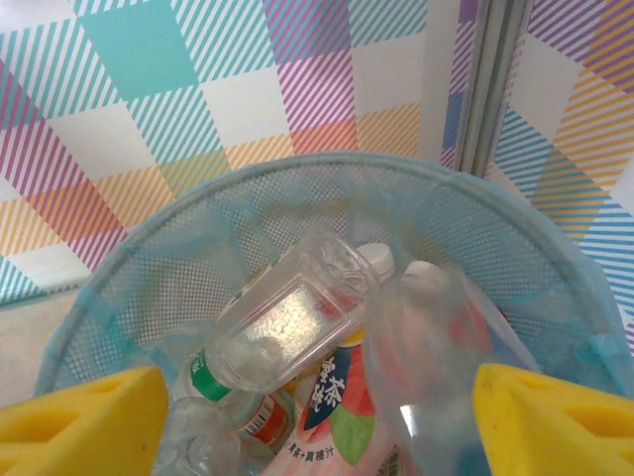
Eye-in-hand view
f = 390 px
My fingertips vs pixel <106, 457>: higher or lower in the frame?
higher
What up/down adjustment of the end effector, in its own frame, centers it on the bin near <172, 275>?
down 6.4 centimetres
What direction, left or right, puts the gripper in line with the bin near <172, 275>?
left
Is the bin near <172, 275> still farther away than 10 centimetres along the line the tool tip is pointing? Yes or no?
yes
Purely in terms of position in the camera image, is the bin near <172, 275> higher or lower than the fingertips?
higher
